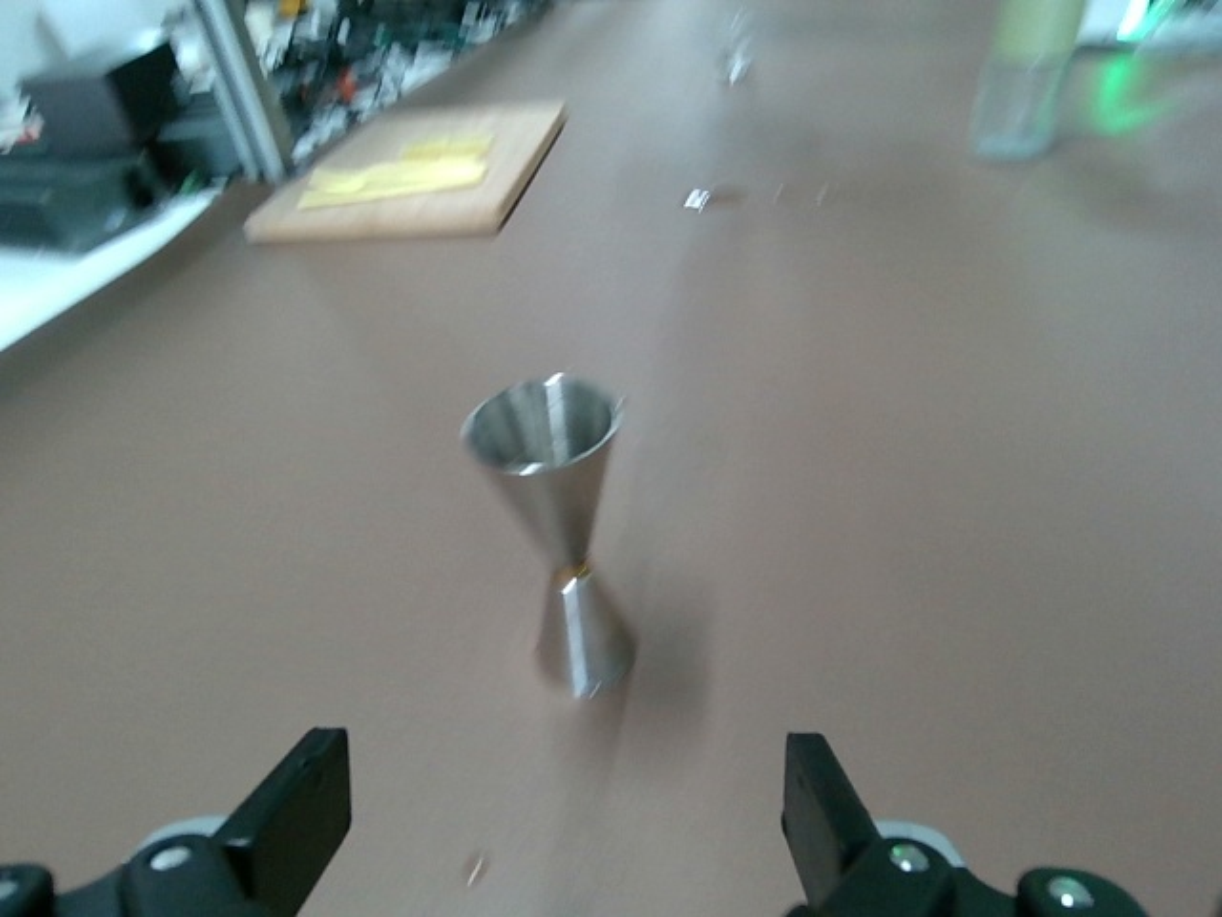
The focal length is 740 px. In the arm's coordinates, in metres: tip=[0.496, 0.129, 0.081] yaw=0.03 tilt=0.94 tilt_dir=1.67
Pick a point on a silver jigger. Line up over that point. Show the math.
Silver jigger: at (541, 438)
Going straight down, the gripper lands at: (615, 895)
Gap right in the picture ≈ -0.014 m
Gap up in the picture ≈ 0.104 m
Picture right, in the arm's axes = (cos(yaw), sin(yaw)) = (cos(0.03), sin(0.03)) = (1.000, 0.030)
Picture up, in the arm's axes = (-sin(yaw), cos(yaw)) = (-0.030, 1.000)
Move = gap right × picture right + gap up × picture up = -0.014 × (1.000, 0.030) + 0.104 × (-0.030, 1.000) = (-0.017, 0.104) m
New position = tip + move = (0.496, 0.129) + (-0.017, 0.104) = (0.479, 0.233) m
Distance to move = √((-0.017)² + 0.104²) = 0.105 m
Lined up before the move (within 0.02 m)? 0.105 ≥ 0.02, so no
